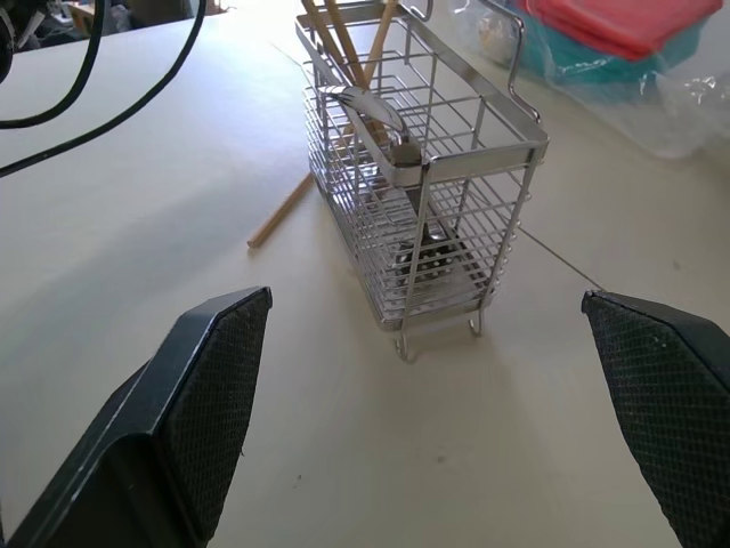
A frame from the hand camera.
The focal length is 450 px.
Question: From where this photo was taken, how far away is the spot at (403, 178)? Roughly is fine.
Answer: 19 centimeters.

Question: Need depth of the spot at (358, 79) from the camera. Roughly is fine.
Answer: 33 centimeters.

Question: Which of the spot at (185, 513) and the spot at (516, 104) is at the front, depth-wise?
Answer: The spot at (185, 513).

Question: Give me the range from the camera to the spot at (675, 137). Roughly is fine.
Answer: 43 centimeters.

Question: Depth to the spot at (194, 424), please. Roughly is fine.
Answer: 6 centimeters.

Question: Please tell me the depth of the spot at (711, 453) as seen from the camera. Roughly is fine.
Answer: 6 centimeters.

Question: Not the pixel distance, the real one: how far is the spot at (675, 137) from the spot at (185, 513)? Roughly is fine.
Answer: 52 centimeters.

